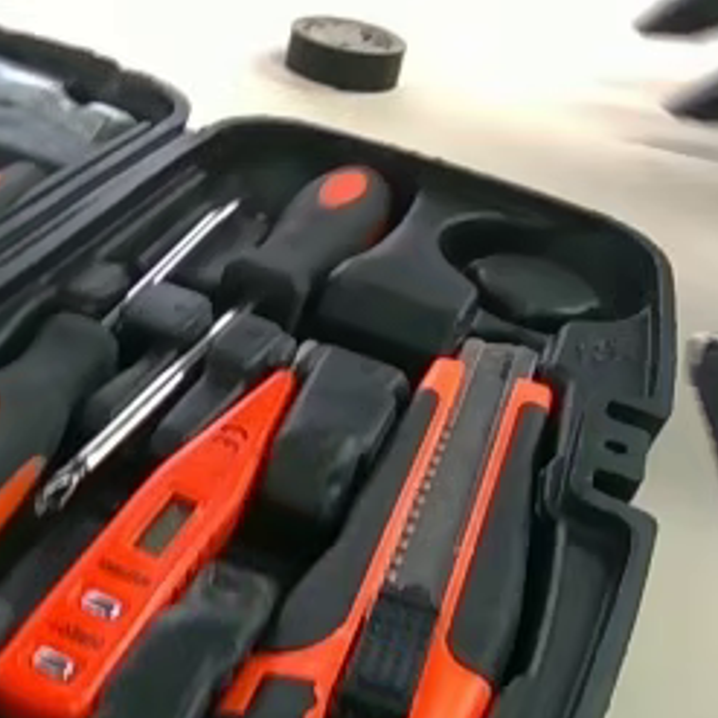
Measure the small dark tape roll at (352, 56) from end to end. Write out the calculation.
True span ≈ 4.6 cm
Edge pixels: (292, 43), (400, 67)
Apparent span = √((400 - 292)² + (67 - 43)²) = 111 px
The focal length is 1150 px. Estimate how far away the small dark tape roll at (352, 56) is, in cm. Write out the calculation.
Depth = focal length · true span / apparent span = 1150 · 4.6 / 111 = 47.7 cm
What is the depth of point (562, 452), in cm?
23.4
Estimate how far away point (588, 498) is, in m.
0.213
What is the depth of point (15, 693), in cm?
16.5
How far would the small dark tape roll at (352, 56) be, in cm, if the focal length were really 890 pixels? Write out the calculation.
Depth = focal length · true span / apparent span = 890 · 4.6 / 111 = 36.9 cm
